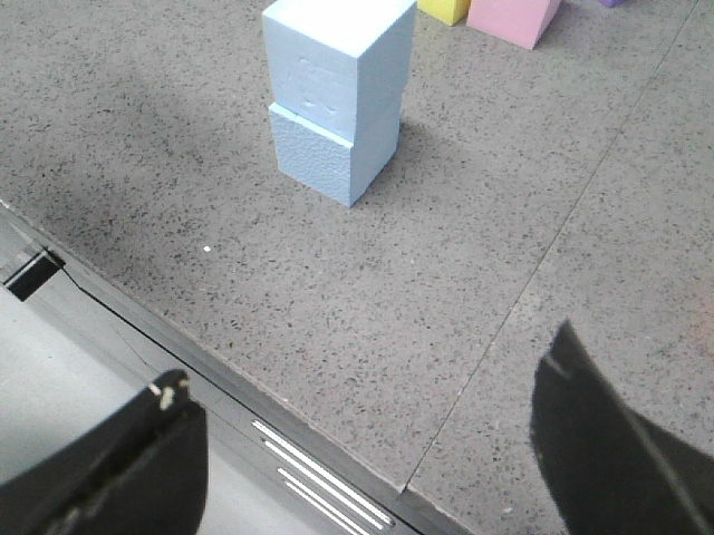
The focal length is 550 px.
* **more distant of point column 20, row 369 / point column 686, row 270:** point column 20, row 369
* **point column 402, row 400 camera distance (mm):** 300
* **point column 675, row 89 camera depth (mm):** 434
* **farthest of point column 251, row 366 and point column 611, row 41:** point column 611, row 41
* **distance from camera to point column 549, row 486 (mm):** 108
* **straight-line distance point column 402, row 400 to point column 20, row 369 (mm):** 1140
